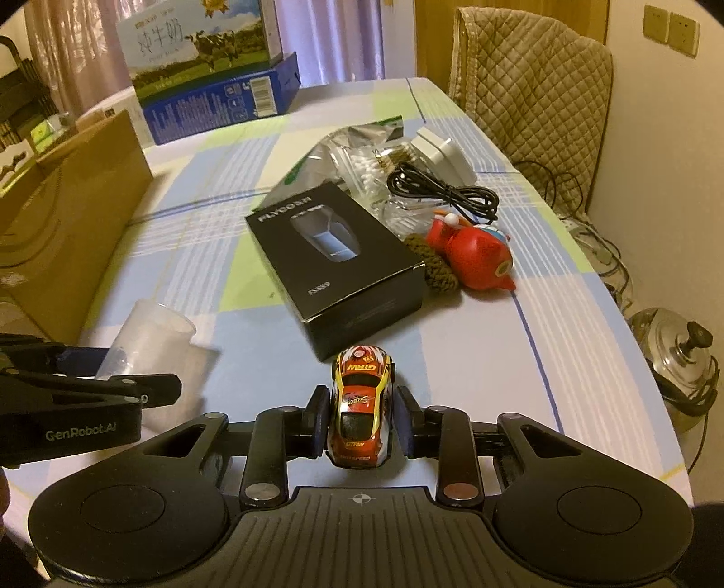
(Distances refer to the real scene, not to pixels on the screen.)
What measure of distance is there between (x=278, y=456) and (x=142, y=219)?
0.421 metres

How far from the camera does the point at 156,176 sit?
1.429ft

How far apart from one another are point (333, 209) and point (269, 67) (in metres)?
0.425

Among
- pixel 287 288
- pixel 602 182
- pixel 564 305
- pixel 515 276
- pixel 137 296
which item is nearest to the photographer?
pixel 287 288

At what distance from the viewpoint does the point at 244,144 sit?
0.457m

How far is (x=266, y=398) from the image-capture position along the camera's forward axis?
200 millimetres

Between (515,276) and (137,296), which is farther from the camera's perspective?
(137,296)

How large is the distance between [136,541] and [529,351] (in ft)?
0.732

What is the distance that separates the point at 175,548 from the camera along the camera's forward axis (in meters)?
0.037

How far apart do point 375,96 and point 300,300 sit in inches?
21.34

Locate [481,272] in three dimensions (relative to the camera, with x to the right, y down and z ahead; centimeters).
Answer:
(7.9, -2.6, 21.4)

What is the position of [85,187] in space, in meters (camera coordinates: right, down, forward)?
(-0.303, -0.137, 0.260)

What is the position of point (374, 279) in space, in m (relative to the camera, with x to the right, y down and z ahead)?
(0.008, -0.019, 0.191)

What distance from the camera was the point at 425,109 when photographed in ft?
1.601

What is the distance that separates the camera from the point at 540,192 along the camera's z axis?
0.759 metres

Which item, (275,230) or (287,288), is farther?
(275,230)

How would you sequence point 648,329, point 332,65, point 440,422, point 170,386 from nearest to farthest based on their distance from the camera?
point 440,422
point 170,386
point 648,329
point 332,65

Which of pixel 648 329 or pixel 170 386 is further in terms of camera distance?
pixel 648 329

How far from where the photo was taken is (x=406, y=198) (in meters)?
0.271

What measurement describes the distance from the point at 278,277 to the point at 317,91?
60.0 cm

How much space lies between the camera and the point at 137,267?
0.300 m

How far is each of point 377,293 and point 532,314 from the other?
118mm

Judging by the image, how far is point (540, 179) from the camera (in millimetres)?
734
